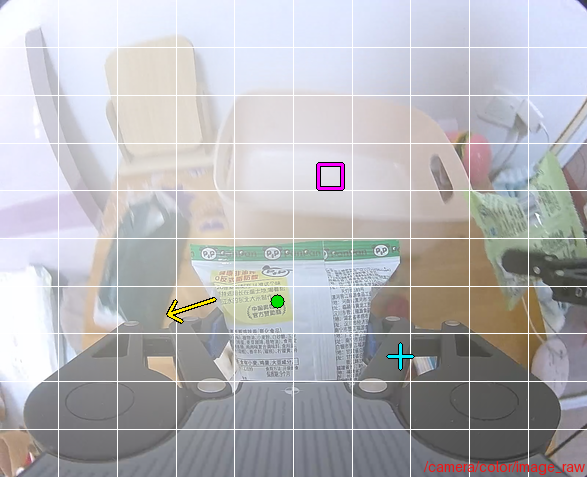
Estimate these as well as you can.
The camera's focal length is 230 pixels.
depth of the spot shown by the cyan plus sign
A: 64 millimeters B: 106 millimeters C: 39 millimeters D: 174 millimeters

A: 64 millimeters

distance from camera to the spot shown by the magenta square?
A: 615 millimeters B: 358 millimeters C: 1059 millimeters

B: 358 millimeters

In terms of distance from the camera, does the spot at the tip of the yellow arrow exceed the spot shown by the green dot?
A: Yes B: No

A: Yes

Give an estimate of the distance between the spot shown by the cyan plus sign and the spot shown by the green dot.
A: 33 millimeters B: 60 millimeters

B: 60 millimeters

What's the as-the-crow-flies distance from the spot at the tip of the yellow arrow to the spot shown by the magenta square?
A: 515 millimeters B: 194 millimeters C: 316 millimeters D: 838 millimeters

C: 316 millimeters

